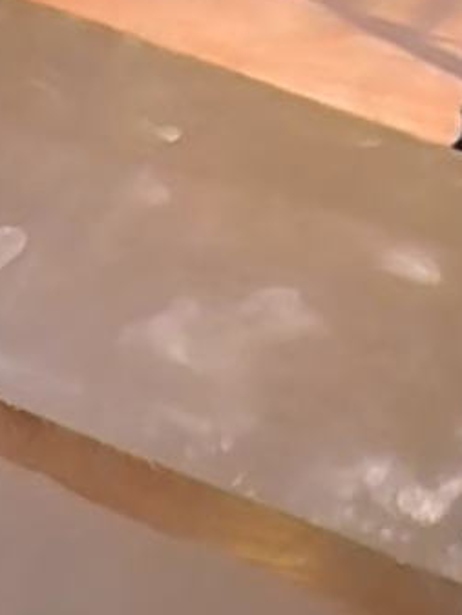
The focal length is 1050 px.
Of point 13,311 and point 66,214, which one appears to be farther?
point 66,214

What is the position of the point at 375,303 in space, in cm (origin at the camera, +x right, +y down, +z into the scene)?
(17.5, -0.2, 132.3)

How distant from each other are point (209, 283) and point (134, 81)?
38.2 centimetres

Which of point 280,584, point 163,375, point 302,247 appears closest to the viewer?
point 280,584

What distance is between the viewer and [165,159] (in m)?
1.439

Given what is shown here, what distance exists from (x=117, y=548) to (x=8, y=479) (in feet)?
0.502

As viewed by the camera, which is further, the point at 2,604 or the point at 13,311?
the point at 13,311

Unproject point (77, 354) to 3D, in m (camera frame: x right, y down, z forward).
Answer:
(-0.182, 0.056, 1.244)

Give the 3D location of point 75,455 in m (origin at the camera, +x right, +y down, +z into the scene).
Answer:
(-0.178, 0.169, 1.191)

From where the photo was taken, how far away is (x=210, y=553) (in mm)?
1129

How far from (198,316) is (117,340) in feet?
0.336

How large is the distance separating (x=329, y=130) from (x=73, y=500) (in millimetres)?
615

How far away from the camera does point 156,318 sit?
1274mm

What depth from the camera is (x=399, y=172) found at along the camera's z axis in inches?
56.30

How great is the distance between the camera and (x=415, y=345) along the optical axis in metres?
1.286

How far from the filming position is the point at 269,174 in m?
1.400

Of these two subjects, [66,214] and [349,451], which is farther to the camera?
[66,214]

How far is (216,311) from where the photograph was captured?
4.216ft

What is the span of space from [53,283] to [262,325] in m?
0.262

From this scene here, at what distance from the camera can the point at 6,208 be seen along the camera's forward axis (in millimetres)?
1421

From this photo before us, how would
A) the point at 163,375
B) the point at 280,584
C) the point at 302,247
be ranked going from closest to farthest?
the point at 280,584
the point at 163,375
the point at 302,247

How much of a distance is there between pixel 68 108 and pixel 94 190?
0.157 meters

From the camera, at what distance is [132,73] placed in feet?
5.056
